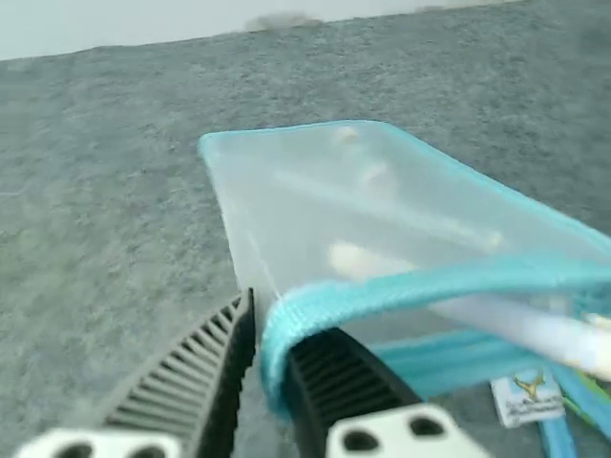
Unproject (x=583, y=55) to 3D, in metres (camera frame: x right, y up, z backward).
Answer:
(0.211, 0.132, -0.325)

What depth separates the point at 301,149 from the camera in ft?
0.843

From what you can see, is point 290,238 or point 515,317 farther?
point 290,238

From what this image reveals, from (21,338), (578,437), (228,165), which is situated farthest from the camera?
(228,165)

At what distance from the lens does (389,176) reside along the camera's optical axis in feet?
0.775

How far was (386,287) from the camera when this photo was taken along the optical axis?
0.371ft

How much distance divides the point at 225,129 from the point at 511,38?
23.7cm

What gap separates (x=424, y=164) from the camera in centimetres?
24.6

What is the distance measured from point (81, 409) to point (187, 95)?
8.46 inches

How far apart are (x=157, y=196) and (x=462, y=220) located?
0.566 feet

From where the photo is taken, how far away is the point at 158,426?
0.077 metres

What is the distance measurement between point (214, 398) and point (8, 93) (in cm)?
33.8

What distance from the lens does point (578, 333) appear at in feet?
0.379

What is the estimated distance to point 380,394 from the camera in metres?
0.084

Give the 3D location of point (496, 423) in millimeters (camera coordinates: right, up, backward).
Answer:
(81, -81, -182)

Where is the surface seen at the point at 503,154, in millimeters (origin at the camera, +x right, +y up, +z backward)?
(124, 48, -270)

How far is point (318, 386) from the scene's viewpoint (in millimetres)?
89

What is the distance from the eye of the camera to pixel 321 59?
333 millimetres

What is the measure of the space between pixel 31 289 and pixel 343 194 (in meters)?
0.168

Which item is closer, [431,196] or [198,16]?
[431,196]

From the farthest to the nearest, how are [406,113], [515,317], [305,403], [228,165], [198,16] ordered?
[198,16], [406,113], [228,165], [515,317], [305,403]

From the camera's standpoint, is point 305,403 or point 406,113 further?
point 406,113

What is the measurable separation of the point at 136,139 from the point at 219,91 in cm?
7.0
